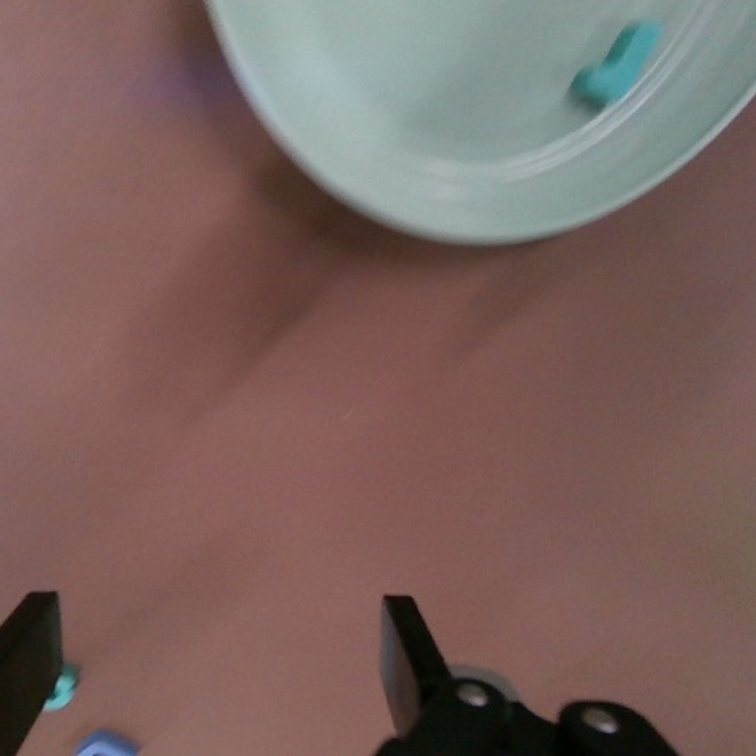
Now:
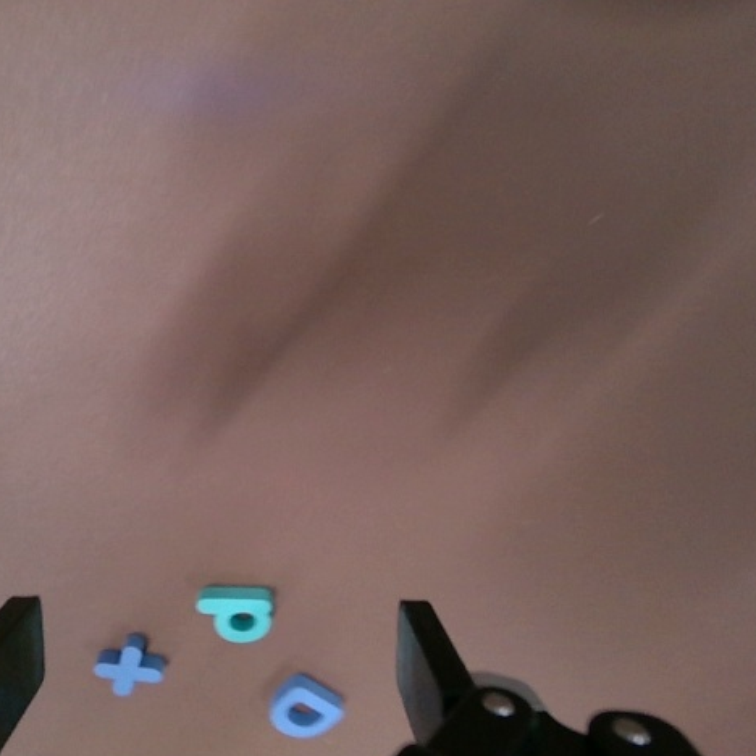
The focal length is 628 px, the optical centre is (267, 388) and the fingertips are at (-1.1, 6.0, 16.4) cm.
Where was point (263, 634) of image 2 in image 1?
[65, 703]
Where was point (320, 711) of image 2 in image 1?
out of view
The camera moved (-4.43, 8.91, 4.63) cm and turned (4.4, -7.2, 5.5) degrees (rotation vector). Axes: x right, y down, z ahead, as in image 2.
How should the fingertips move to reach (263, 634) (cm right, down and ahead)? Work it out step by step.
In image 1: (65, 703)
Lens distortion: small
With the camera's turn undone = (65, 703) rotated by (-4.4, 7.2, -5.5) degrees = (176, 770)
Disparity in y = 770 - 634 = 136 px
Pixels from centre = 770 - 388 = 382 px
Depth = (focal length * move down - pixels from centre * move ahead) / disparity = (628 * 8.91 - 382 * 4.63) / 136 = (5595.48 - 1768.66) / 136 = 3826.82 / 136 = 28.1 cm
Right of the camera = (x - centre x) * depth / focal length = (263 - 267) * 28.1 / 628 = -0.2 cm
Down from the camera = (y - centre y) * depth / focal length = (634 - 388) * 28.1 / 628 = 11.0 cm
Offset = (right, down, depth) - fingertips = (-0.2, 11.0, 28.1) - (-1.1, 6.0, 16.4) = (0.9, 5.0, 11.7) cm
Between the fingers? no
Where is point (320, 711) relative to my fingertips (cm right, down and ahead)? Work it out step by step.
In image 1: out of view, so can't triangulate
Depth by eye ≈ 29.3 cm
Right of the camera = (x - centre x) * depth / focal length = (320 - 267) * 29.3 / 628 = 2.5 cm
Down from the camera = (y - centre y) * depth / focal length = (711 - 388) * 29.3 / 628 = 15.1 cm
Offset = (right, down, depth) - fingertips = (2.5, 15.1, 29.3) - (-1.1, 6.0, 16.4) = (3.6, 9.1, 12.9) cm
Between the fingers? no
